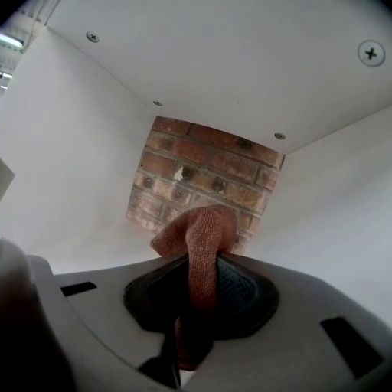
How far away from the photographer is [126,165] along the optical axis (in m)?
0.195

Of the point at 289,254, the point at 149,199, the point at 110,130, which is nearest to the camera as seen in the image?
the point at 289,254

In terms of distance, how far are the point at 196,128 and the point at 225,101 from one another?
0.609 feet

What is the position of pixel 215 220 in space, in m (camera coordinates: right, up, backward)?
(0.018, -0.024, -0.107)

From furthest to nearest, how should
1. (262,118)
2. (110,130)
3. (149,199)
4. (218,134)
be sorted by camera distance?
(149,199), (218,134), (110,130), (262,118)

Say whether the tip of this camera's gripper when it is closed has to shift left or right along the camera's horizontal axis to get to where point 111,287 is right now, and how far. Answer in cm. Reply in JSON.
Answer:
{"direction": "left", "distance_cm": 4.1}

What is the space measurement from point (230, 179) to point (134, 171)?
0.214 meters

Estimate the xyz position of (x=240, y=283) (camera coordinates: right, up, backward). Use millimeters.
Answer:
(28, -58, -62)

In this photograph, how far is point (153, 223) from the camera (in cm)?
33.0

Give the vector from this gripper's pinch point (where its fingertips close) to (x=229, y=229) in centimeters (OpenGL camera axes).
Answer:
(3.3, 1.9, -0.2)

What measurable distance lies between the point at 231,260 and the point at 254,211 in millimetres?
209

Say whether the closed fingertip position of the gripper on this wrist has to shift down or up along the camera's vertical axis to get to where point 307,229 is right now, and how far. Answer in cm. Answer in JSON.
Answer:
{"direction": "up", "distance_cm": 2.2}

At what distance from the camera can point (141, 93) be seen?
128mm

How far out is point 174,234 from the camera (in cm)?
11.4

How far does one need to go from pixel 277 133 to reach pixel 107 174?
0.256 metres

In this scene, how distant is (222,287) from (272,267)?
1.78 inches

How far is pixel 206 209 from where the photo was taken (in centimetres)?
11.5

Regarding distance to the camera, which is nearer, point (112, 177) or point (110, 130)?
point (110, 130)

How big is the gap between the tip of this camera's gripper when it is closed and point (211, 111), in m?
0.167

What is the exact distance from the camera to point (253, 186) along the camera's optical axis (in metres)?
0.253

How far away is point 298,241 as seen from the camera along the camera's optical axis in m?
0.078

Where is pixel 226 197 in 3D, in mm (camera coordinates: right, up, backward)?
(73, -5, -272)

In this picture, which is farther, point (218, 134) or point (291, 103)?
point (218, 134)

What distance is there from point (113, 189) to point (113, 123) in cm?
11.2

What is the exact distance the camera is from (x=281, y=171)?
0.159 m

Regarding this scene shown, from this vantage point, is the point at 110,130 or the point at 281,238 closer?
the point at 281,238

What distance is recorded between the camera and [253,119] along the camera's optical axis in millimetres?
112
